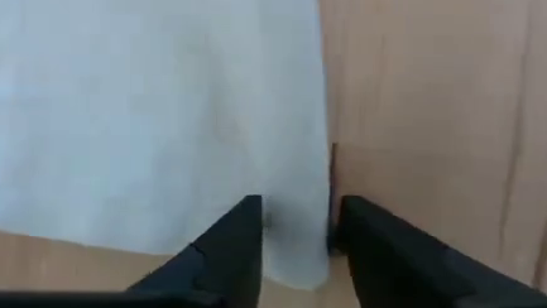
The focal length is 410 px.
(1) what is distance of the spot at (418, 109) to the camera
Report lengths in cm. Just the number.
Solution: 11
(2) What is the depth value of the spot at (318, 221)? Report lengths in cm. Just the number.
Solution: 12
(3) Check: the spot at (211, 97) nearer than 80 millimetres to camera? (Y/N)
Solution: N
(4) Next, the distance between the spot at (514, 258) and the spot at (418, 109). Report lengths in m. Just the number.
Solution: 0.05
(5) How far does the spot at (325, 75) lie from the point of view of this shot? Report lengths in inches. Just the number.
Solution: 5
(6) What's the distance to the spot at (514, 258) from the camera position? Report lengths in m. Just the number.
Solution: 0.11
